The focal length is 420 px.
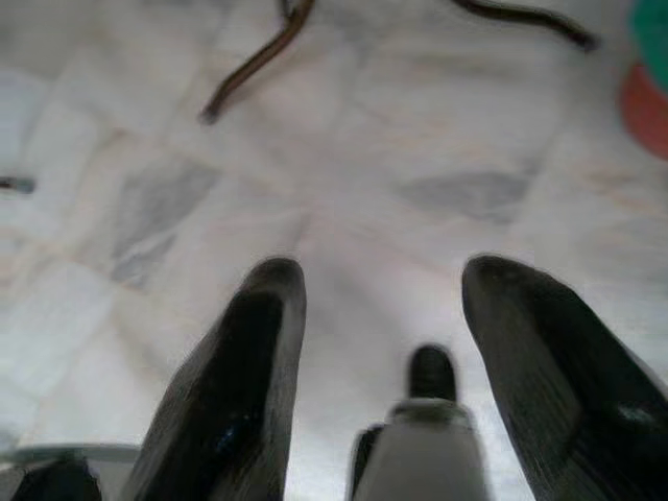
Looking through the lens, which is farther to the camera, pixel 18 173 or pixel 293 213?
pixel 18 173

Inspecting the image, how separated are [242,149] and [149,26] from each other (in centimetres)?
33.4

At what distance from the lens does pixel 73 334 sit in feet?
2.438

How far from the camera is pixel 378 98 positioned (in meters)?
0.751

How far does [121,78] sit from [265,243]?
1.496 ft

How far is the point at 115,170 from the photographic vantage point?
0.785 meters

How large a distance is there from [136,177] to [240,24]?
1.150ft

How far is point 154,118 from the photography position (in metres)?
0.788

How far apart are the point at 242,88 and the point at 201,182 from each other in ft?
0.628

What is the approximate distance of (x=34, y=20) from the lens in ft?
2.847

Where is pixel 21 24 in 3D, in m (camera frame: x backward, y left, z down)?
(-0.871, 0.648, -0.463)

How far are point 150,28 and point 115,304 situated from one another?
21.11 inches

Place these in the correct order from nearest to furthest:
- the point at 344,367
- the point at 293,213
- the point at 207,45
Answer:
1. the point at 344,367
2. the point at 293,213
3. the point at 207,45

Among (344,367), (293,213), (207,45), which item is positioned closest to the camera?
(344,367)

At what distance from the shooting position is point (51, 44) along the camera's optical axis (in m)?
0.851

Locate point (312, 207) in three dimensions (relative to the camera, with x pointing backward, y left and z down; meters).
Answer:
(-0.695, 0.036, -0.066)

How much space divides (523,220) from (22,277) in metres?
0.886

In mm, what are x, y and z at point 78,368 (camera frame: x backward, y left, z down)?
(-730, 444, 211)

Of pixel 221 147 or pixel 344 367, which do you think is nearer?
pixel 344 367

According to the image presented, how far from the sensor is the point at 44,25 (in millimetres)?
862

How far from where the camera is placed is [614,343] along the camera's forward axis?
0.063 meters

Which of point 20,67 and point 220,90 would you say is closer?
point 220,90

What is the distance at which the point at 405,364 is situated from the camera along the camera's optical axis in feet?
1.997
